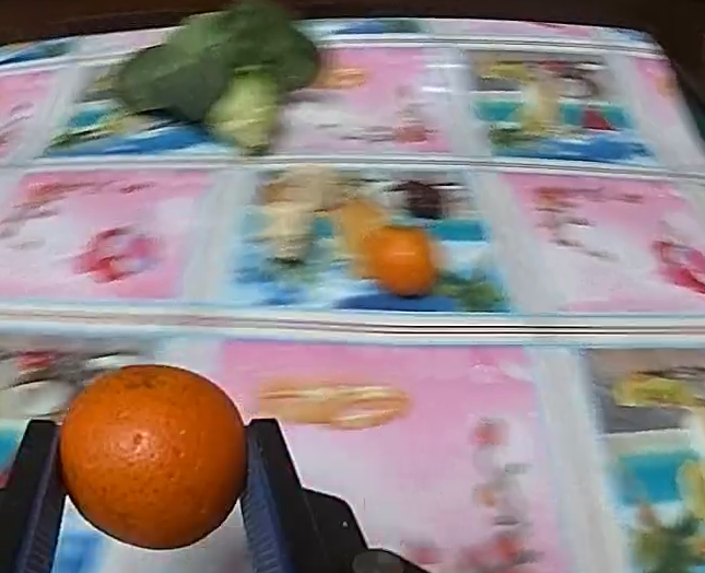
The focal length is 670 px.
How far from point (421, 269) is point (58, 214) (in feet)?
0.62

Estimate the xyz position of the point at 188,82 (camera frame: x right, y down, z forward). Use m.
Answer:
(-0.093, -0.121, 0.378)

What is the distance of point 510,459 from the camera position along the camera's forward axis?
0.21 metres

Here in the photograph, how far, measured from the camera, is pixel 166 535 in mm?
97

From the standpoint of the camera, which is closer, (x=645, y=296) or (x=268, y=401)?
(x=268, y=401)

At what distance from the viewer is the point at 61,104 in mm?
436

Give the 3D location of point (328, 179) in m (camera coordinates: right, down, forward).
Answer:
(-0.012, -0.057, 0.359)

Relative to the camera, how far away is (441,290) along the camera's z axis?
28.5 centimetres

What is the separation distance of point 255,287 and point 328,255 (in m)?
0.04

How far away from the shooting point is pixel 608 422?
229 mm

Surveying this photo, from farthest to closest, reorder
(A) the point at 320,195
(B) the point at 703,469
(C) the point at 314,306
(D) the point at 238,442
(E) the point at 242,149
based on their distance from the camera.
(E) the point at 242,149 → (A) the point at 320,195 → (C) the point at 314,306 → (B) the point at 703,469 → (D) the point at 238,442

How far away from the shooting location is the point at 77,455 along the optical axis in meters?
0.10

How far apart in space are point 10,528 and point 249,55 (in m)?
0.36

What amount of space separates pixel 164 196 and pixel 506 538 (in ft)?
0.80

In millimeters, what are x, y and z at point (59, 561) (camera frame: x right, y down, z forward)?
(-80, 81, 170)

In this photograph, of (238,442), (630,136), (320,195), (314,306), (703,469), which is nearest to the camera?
(238,442)

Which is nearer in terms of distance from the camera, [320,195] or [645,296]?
[645,296]

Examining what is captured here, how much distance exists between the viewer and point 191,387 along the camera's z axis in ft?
0.34

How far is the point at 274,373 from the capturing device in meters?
0.24

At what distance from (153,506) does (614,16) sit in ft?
4.22

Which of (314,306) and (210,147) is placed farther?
(210,147)

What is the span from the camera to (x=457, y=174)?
1.219 ft

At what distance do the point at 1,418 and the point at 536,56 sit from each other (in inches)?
16.68
